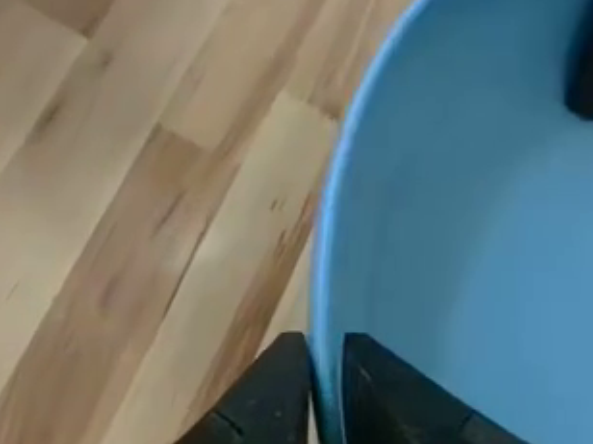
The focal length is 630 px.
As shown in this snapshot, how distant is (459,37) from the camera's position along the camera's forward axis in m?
0.137

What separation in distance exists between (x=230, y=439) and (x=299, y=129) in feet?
0.850

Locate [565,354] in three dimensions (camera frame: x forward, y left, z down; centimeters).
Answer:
(15.1, -6.5, 3.2)

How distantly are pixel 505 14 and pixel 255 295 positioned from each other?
0.578ft

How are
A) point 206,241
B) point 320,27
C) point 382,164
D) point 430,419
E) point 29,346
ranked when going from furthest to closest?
point 320,27, point 206,241, point 29,346, point 382,164, point 430,419

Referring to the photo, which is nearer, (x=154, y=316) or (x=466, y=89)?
(x=466, y=89)

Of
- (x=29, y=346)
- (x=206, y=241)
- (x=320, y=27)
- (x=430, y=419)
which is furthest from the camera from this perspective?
(x=320, y=27)

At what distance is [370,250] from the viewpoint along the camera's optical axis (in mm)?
127

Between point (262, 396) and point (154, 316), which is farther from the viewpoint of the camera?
point (154, 316)

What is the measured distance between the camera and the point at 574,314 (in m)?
0.154

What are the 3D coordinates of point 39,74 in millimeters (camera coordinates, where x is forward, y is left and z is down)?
(274, 114, -65)

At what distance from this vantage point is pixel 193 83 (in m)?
0.300

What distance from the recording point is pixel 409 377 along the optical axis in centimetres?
8.5

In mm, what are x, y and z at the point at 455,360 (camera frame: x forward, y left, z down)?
(137, -35, 31)

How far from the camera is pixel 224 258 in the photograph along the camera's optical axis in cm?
28.5

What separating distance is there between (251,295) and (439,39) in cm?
17.6

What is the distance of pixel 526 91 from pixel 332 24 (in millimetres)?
201

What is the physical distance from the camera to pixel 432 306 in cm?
13.7

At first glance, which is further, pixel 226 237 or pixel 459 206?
pixel 226 237

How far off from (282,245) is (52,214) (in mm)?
104

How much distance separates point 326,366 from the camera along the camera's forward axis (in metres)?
0.096

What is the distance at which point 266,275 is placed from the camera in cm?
29.0

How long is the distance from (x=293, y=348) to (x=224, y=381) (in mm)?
186
